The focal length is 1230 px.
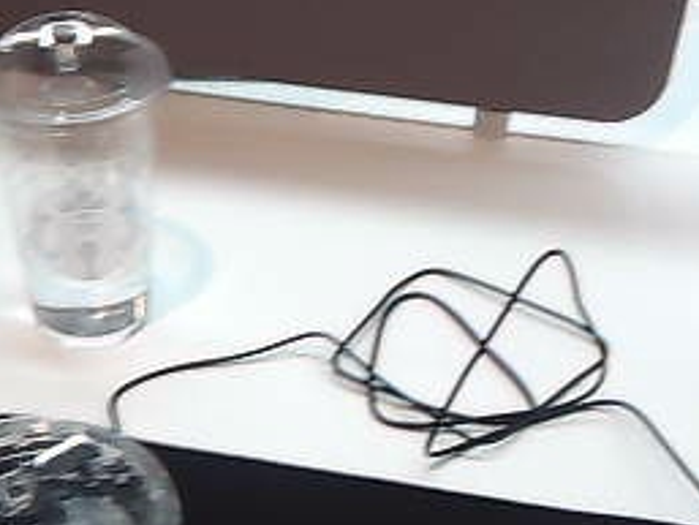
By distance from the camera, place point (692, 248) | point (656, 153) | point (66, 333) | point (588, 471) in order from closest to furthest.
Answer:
point (588, 471) < point (66, 333) < point (692, 248) < point (656, 153)

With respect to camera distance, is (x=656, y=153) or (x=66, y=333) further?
(x=656, y=153)

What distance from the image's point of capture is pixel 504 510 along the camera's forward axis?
558mm

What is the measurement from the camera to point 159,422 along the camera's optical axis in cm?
60.0

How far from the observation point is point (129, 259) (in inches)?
24.53

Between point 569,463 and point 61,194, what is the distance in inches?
10.72

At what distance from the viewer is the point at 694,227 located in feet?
2.495

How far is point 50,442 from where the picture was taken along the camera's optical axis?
0.422m

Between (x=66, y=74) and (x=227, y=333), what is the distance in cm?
16.3

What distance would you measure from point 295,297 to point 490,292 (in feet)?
0.357

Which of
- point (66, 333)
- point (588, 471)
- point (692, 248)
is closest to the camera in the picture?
point (588, 471)

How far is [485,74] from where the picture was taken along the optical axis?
31.58 inches

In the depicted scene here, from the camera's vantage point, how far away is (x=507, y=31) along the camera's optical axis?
2.559 feet

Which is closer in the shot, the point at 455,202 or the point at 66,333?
the point at 66,333

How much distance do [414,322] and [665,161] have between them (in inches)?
9.41

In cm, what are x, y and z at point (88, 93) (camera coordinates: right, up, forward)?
(-12.0, 7.7, 56.7)

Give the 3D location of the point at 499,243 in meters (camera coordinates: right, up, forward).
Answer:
(0.087, 0.010, 0.739)

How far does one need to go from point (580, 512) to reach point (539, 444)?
0.050 meters

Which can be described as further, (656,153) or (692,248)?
(656,153)

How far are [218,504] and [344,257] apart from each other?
8.36 inches

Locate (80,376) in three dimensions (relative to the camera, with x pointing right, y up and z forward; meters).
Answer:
(-0.139, -0.058, 0.626)

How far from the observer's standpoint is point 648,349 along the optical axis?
0.664 m

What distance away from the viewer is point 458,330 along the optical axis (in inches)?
26.38
